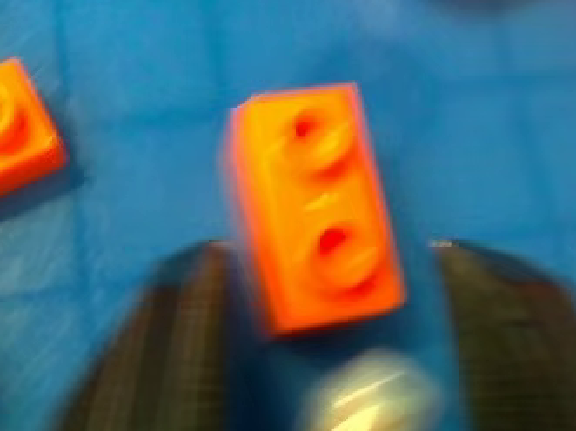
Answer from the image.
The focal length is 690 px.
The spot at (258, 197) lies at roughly 10 cm from the camera.
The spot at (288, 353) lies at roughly 9 cm from the camera.
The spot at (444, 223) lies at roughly 11 cm from the camera.
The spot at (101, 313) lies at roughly 10 cm from the camera.
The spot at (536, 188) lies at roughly 12 cm from the camera.
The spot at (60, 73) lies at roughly 11 cm from the camera.
